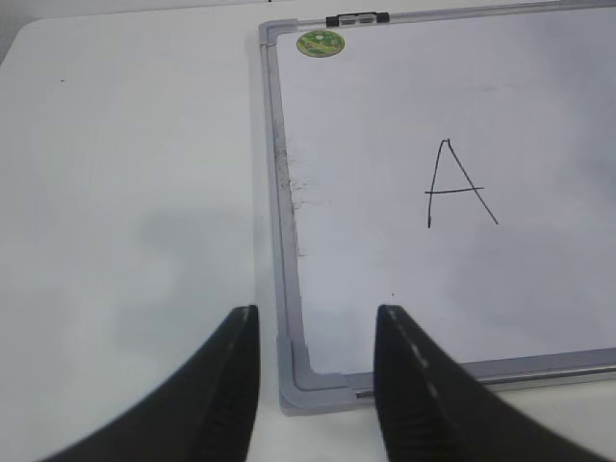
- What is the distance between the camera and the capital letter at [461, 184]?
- 0.398 meters
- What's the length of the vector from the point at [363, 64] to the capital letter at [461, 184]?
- 0.190 meters
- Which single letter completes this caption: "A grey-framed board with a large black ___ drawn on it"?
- A
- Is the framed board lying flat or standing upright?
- The board is lying flat.
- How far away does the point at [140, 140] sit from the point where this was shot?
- 0.448 meters
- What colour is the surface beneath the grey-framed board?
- The surface beneath it is plain white.
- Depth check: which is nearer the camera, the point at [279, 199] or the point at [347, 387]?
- the point at [347, 387]
